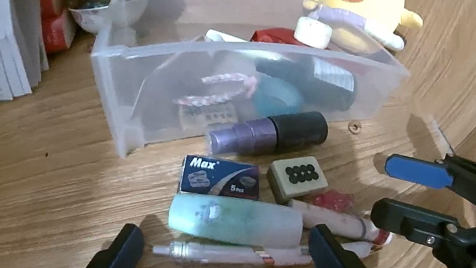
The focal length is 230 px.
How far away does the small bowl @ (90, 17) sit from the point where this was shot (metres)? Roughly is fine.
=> 0.18 m
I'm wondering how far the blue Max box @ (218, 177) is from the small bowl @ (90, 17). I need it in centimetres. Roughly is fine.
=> 22 cm
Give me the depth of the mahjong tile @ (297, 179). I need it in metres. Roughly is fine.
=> 0.14 m
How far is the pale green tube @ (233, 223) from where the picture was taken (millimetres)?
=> 115 mm
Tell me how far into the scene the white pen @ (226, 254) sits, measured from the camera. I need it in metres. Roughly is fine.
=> 0.11 m
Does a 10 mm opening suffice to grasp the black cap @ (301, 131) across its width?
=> No
